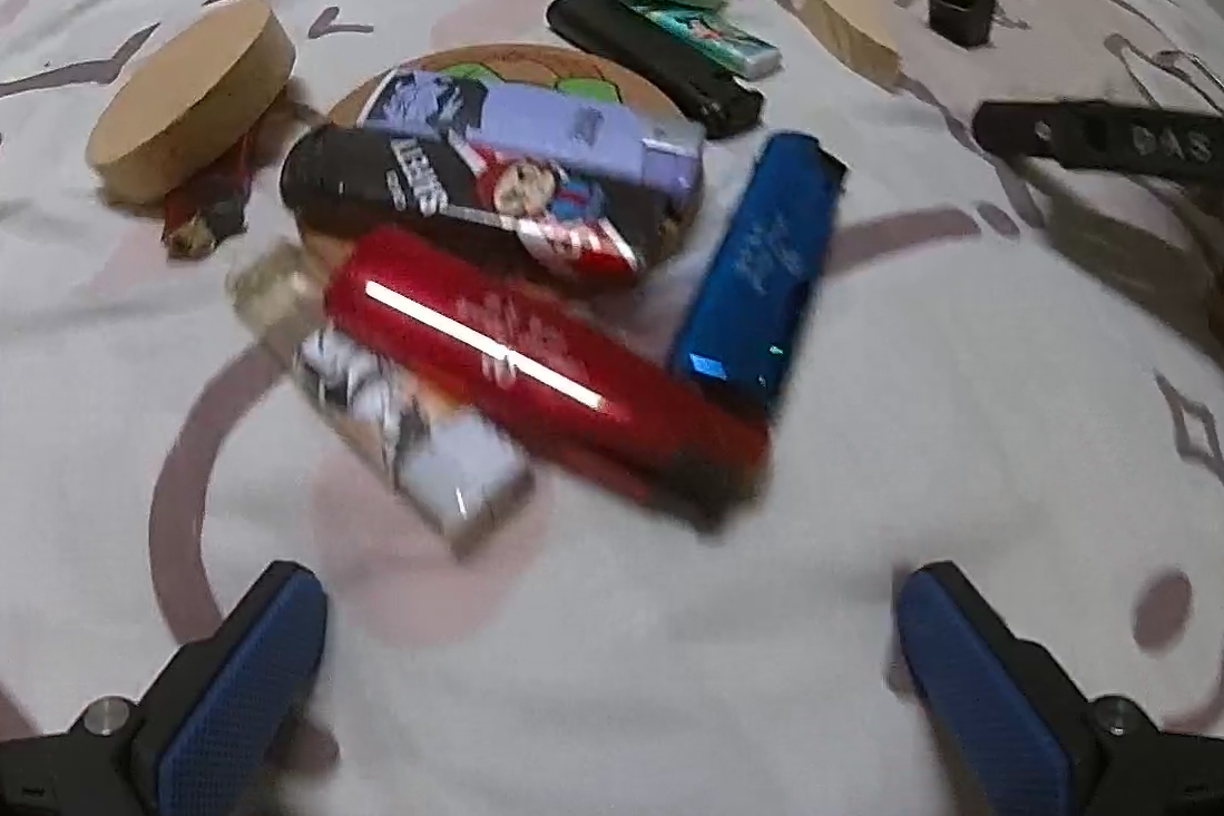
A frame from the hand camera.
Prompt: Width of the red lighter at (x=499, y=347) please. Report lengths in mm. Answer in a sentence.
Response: In reality, the red lighter at (x=499, y=347) is 22mm wide.

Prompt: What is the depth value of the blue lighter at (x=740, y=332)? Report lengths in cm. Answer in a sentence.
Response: The blue lighter at (x=740, y=332) sits 12.4cm from the camera.

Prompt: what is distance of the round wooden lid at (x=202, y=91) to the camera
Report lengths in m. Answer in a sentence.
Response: The round wooden lid at (x=202, y=91) sits 0.133m from the camera.

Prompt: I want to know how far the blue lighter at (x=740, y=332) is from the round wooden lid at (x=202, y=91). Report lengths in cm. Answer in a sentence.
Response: The blue lighter at (x=740, y=332) and the round wooden lid at (x=202, y=91) sit about 13.6cm from each other.

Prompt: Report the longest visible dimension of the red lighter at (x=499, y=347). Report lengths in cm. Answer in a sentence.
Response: At its longest, the red lighter at (x=499, y=347) measures roughly 8.0cm.

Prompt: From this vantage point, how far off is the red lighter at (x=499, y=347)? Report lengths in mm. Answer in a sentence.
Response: The range from the camera to the red lighter at (x=499, y=347) is 111mm.

